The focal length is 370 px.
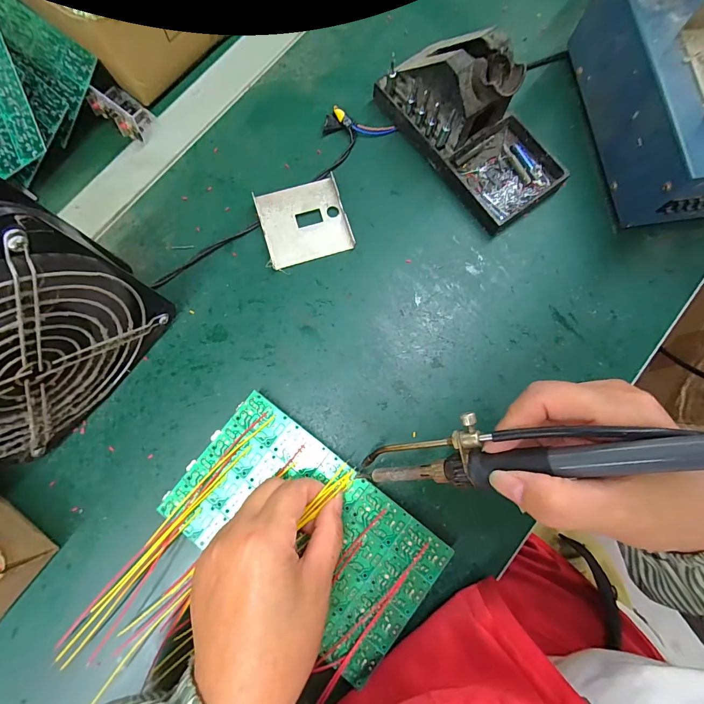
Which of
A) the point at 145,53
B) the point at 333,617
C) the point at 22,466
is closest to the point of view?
the point at 333,617

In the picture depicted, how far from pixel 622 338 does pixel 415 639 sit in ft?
0.868

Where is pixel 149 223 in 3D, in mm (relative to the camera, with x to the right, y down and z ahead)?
(-169, -108, 312)

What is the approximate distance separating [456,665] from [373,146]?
0.379m

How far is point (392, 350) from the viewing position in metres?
0.290

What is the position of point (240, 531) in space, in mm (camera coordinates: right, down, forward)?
(-58, 93, 194)

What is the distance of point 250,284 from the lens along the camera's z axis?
0.300 m

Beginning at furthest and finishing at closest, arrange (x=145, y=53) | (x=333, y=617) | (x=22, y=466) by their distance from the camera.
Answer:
(x=145, y=53), (x=22, y=466), (x=333, y=617)

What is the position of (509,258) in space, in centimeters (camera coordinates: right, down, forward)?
(12.9, -7.6, 30.6)

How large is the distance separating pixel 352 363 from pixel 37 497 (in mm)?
251

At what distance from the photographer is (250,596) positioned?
17.7cm

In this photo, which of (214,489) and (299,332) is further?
(299,332)

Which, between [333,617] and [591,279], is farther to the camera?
[591,279]

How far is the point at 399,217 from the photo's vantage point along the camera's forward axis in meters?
0.312

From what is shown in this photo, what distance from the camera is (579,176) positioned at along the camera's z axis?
0.325 m

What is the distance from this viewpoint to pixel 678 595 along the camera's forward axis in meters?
0.197

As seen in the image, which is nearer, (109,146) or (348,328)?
(348,328)

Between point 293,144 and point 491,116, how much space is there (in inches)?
6.60

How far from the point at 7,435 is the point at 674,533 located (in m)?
0.359

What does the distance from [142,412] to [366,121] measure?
0.305m

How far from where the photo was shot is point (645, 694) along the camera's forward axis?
0.173 metres

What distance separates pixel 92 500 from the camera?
0.271m

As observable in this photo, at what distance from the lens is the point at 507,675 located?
0.203 m
